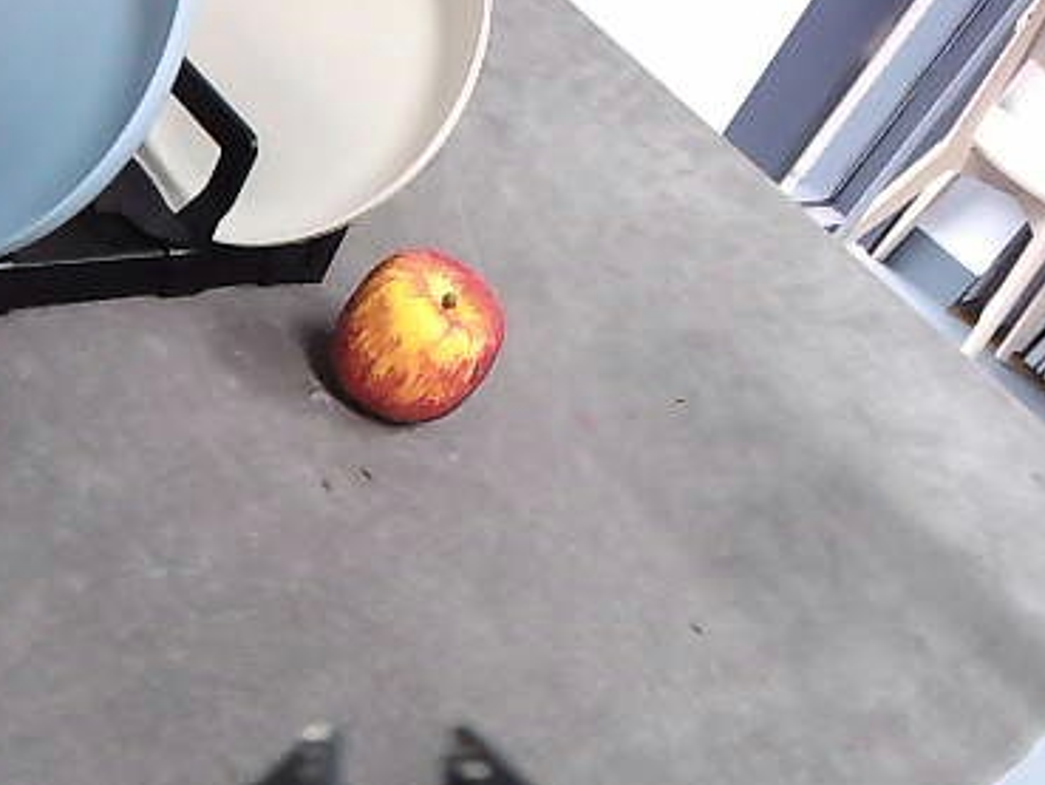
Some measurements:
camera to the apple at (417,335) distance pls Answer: Around 54.5 centimeters.
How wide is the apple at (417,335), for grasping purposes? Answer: About 6.8 centimeters across.
